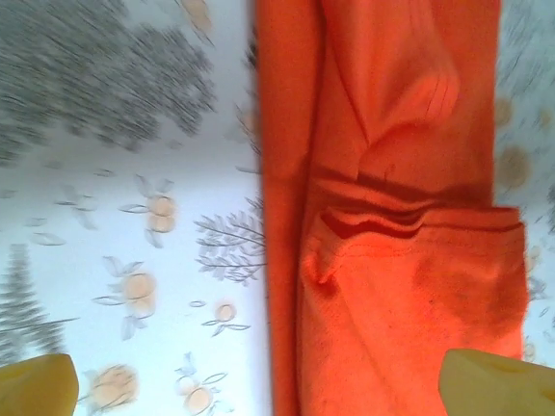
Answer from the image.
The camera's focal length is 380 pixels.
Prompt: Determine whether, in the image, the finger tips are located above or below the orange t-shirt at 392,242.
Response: In the image, the finger tips are below the orange t-shirt at 392,242.

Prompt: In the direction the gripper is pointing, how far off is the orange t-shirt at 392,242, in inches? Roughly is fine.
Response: Around 4 inches to go.

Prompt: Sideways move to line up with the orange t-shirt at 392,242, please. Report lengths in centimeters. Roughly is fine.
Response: 7 centimeters to the right, approximately.

